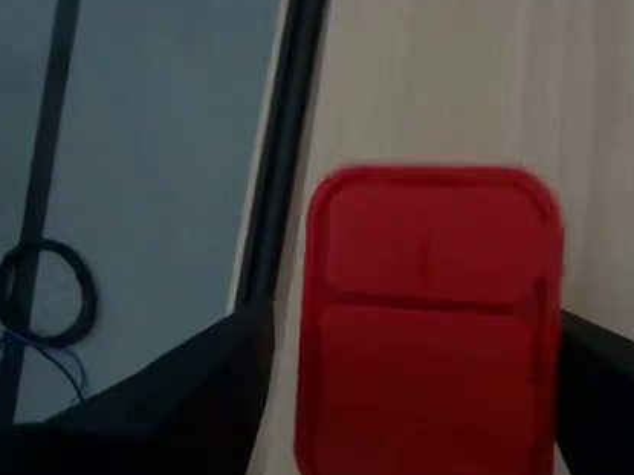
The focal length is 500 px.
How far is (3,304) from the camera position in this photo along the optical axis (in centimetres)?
138.2

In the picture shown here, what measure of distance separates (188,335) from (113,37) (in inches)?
31.79

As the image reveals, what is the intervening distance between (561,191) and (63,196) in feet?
4.64

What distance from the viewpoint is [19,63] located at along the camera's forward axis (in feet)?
4.69

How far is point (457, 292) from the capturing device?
82 millimetres

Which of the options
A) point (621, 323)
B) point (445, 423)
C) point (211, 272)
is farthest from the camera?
point (211, 272)

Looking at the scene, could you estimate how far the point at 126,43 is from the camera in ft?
4.38

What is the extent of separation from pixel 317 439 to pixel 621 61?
0.15m

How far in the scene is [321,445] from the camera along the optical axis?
3.39 inches

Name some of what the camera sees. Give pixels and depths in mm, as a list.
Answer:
- red square tin (430, 338): 82 mm

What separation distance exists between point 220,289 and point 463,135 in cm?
109.3

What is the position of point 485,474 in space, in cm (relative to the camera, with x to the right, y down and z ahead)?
(2.8, 3.9, 7.9)

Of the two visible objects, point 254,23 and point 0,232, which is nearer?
point 254,23

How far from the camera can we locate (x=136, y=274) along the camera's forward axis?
4.186ft

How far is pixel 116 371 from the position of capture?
1271mm

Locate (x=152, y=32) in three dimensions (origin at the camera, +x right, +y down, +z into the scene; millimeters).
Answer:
(-424, -530, 1315)

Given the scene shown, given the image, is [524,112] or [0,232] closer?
[524,112]

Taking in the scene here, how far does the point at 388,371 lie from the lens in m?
0.08
